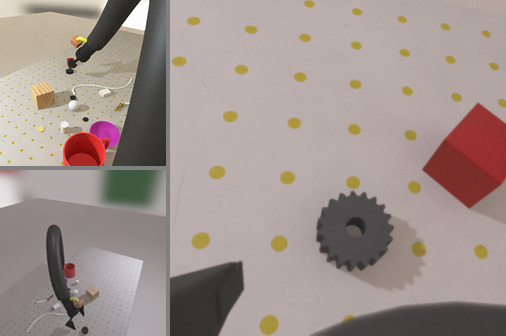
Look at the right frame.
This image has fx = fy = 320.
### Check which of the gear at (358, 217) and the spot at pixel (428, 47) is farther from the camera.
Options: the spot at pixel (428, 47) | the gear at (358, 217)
the spot at pixel (428, 47)

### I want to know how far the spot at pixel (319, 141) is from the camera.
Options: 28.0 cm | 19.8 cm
19.8 cm

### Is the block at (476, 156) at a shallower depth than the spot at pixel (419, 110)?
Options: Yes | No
Yes

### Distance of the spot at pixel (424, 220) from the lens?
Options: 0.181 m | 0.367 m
0.181 m

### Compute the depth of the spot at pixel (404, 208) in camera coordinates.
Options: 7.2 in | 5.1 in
7.2 in

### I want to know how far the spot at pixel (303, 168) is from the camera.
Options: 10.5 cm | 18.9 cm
18.9 cm

